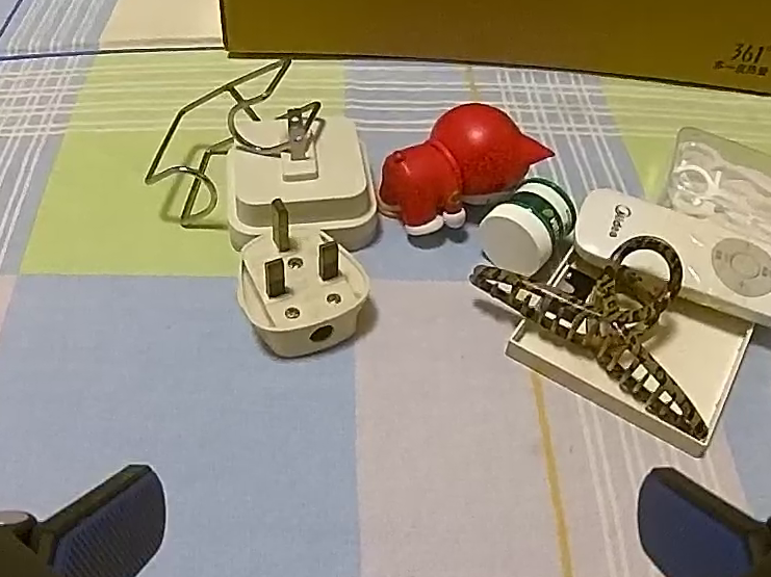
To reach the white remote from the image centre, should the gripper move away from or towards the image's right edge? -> towards
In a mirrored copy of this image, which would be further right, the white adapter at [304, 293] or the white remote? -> the white adapter
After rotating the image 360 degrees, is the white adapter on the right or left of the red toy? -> left
